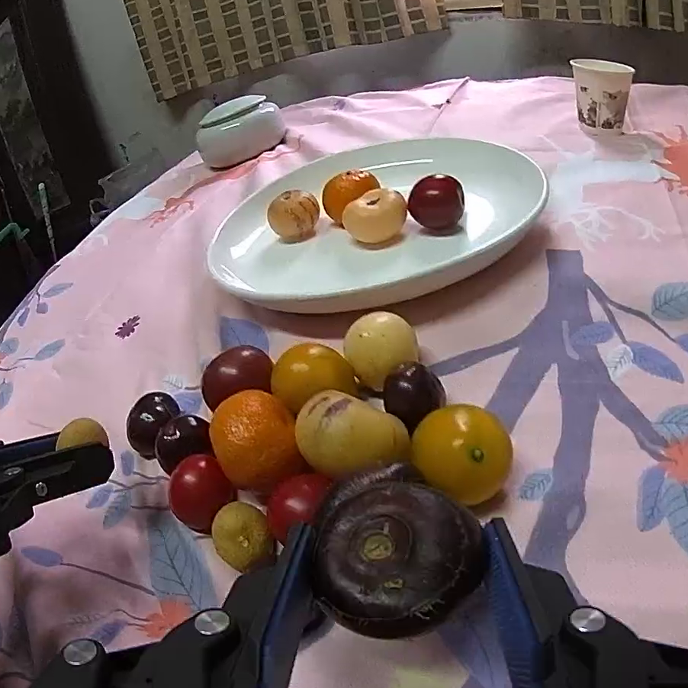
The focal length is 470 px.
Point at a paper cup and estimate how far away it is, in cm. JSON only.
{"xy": [600, 81], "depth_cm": 36.9}
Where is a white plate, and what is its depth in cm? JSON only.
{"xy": [316, 274], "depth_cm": 31.0}
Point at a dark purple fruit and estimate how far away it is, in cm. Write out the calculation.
Location: (397, 550)
Edge pixels: (335, 619), (452, 500)
Size in pixels = sqrt((452 - 335)**2 + (619 - 500)**2) = 167 px
True size ~ 4.0 cm
Distance from the camera = focal length * true size / size in pixels = 470 * 4.0 / 167 = 11.3 cm
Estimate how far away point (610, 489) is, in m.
0.171
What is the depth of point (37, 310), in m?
0.408
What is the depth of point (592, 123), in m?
0.418
